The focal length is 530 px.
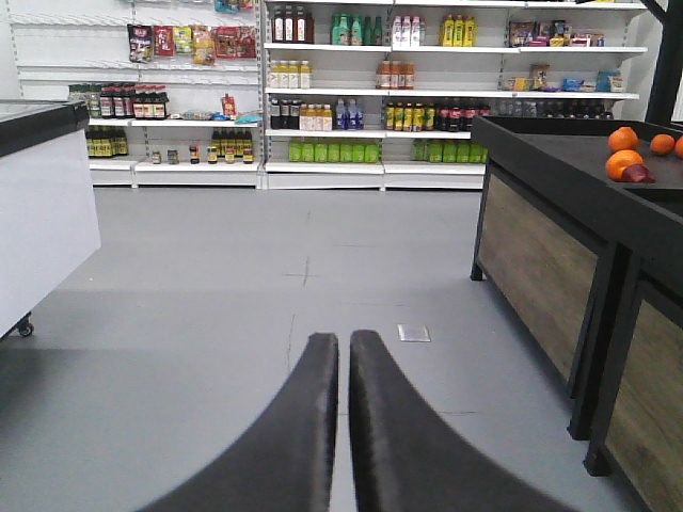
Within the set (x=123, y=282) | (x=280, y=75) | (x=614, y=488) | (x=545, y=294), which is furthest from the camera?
(x=280, y=75)

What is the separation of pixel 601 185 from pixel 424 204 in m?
2.570

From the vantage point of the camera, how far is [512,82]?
13.218ft

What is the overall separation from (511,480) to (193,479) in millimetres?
39

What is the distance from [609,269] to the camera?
127.4 cm

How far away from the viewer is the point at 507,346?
195.1 centimetres

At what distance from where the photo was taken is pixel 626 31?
3978 millimetres

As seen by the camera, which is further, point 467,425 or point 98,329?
point 98,329

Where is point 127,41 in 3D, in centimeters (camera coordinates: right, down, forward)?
(-158.7, -149.5, 400.1)

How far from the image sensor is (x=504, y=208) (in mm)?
2077

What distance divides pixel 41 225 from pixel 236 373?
2.448 feet

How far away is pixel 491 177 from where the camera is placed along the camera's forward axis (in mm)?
2229

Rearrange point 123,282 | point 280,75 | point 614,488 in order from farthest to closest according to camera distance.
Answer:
point 280,75 > point 123,282 > point 614,488

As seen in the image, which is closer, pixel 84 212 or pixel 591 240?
pixel 591 240

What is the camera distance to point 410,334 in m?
2.019

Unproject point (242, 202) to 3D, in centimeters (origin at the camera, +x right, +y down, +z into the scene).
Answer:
(-66.6, -25.8, 366.2)

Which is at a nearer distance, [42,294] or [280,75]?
[42,294]

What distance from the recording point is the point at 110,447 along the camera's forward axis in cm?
144.0

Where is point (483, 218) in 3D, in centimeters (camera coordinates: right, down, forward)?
(64.4, -9.4, 233.8)

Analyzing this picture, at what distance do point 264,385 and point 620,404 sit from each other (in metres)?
1.016

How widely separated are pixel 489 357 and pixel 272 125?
2.712 metres

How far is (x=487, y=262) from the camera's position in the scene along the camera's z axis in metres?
2.306

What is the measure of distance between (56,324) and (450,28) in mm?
3173
